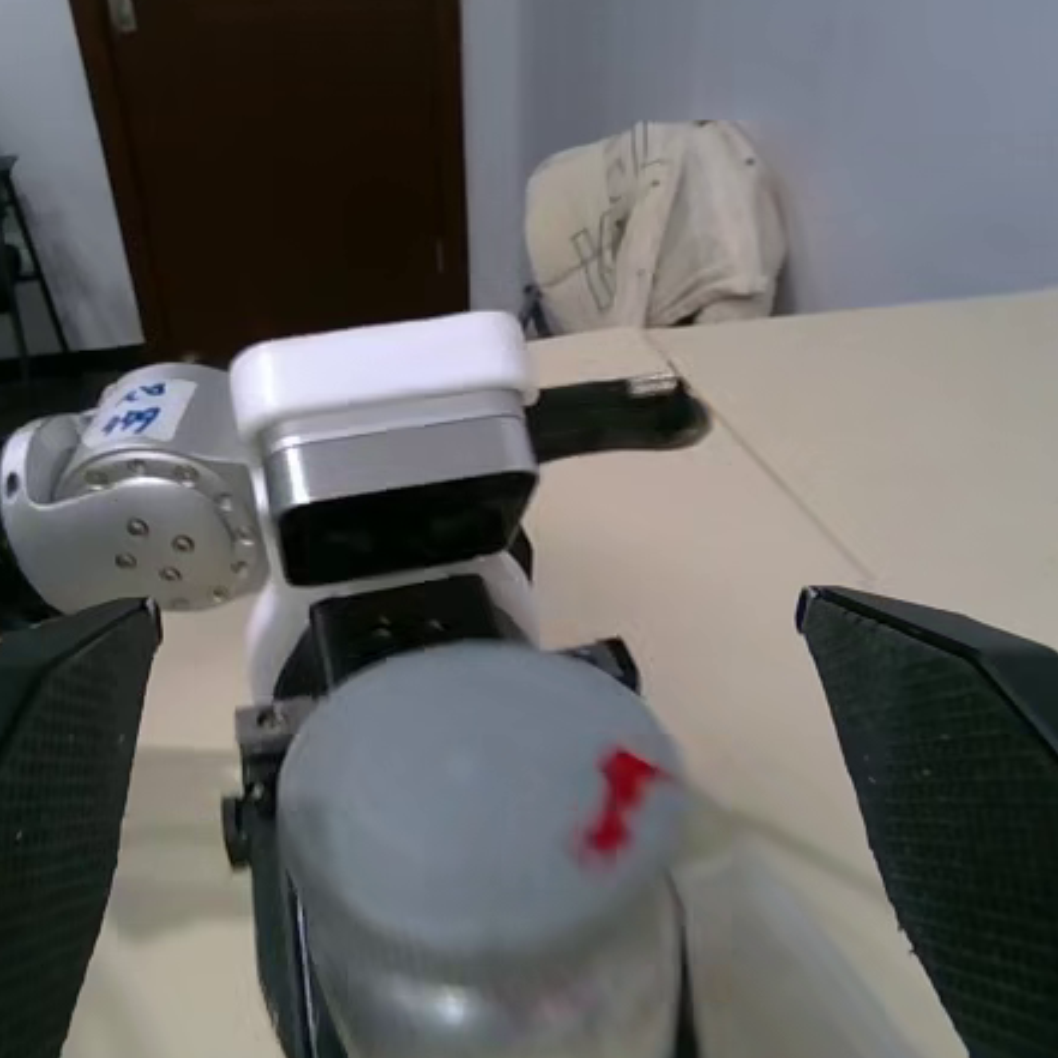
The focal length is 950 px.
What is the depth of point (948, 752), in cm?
7.6
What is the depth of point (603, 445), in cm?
17.0
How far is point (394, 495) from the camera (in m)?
0.140
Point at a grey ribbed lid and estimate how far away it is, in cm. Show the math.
Location: (481, 792)
Edge pixels: (279, 807), (680, 807)
Size in the image = 680 - 279 = 401 px
True size ~ 3.9 cm
Depth = focal length * true size / size in the image = 950 * 3.9 / 401 = 9.2 cm
